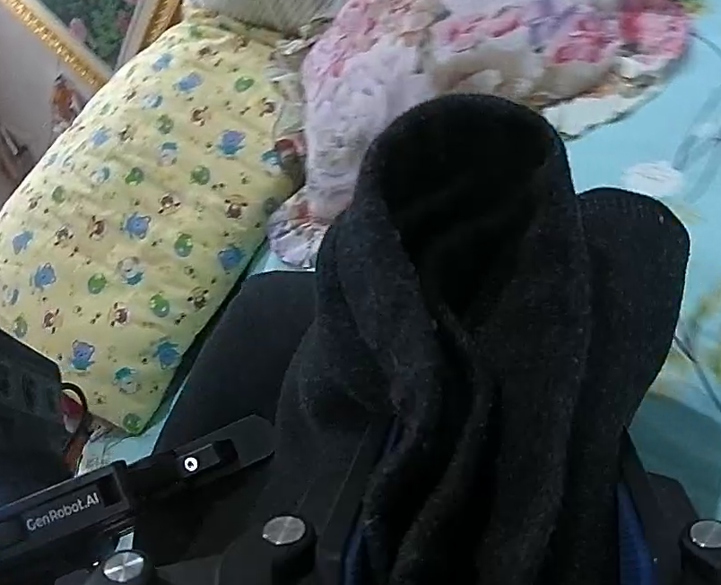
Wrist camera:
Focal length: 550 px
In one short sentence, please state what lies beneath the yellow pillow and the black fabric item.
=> A light blue patterned sheet lies beneath them.
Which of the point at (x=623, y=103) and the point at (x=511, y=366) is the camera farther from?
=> The point at (x=623, y=103).
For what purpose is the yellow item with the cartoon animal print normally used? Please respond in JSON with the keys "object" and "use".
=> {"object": "pillow", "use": "supporting the head while resting or sleeping"}
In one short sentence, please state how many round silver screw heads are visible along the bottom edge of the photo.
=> Three round silver screw heads are visible along the bottom edge.
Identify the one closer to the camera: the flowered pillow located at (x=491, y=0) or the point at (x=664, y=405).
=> The point at (x=664, y=405).
